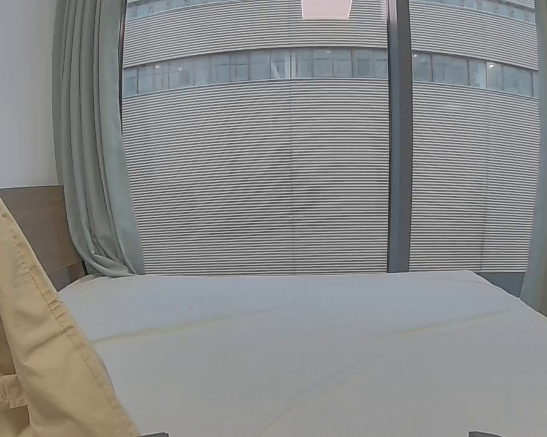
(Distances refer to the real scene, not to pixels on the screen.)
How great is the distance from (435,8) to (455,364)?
5.308 ft

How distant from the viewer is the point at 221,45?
60.45 inches

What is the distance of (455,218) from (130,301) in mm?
1458

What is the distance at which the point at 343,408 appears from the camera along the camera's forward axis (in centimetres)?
49.2

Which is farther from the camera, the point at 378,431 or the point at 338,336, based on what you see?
the point at 338,336

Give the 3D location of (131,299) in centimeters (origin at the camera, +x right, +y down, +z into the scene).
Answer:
(-54.9, 29.4, 116.3)

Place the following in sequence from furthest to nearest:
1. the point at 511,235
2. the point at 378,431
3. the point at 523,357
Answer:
1. the point at 511,235
2. the point at 523,357
3. the point at 378,431

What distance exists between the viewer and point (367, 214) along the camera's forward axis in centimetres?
154.1

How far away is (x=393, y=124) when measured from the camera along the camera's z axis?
1438mm

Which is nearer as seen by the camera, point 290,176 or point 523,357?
point 523,357

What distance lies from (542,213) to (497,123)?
48.6 centimetres

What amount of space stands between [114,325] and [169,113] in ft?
3.541

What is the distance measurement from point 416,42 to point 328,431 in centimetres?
161.7

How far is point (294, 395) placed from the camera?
545 mm

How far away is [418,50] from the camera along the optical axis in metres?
1.364

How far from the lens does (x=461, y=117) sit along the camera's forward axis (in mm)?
1354

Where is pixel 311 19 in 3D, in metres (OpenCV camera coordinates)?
(0.161, -0.995, 1.491)

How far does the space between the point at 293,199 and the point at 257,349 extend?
3.074ft

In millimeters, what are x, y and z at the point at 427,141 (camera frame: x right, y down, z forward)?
(697, -376, 1382)

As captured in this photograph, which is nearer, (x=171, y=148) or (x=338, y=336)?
(x=338, y=336)

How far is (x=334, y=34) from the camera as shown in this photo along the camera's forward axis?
148.8 centimetres

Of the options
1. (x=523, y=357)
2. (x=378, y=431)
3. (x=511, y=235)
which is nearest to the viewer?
(x=378, y=431)

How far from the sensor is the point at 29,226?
1.239m
